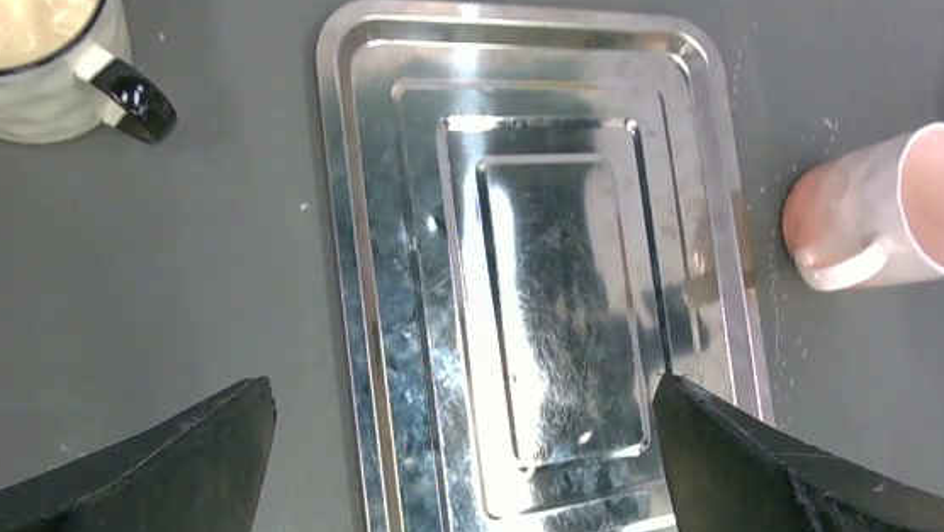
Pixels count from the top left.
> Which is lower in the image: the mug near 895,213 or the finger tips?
the finger tips
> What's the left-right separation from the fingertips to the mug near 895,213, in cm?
right 23 cm
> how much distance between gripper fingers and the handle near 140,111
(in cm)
19 cm
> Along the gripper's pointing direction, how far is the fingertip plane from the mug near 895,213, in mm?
189 mm
